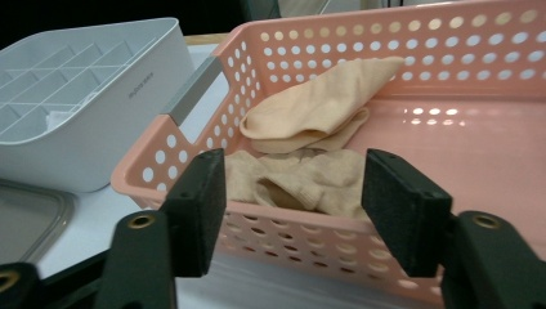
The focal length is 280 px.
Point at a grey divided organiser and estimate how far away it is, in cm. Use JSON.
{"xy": [92, 79], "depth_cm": 36.8}
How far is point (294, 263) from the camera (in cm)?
16.9
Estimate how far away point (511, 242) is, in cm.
6.2
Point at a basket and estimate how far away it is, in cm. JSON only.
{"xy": [457, 111], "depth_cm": 24.5}
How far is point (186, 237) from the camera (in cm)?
7.2
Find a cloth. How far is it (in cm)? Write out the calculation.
Pixel: (316, 112)
Endpoints: (252, 147), (383, 85)
Apparent size = sqrt((383 - 252)^2 + (147 - 85)^2) = 145 px
True size: about 12.3 cm
Distance from the camera = focal length * true size / apparent size = 280 * 12.3 / 145 = 23.8 cm
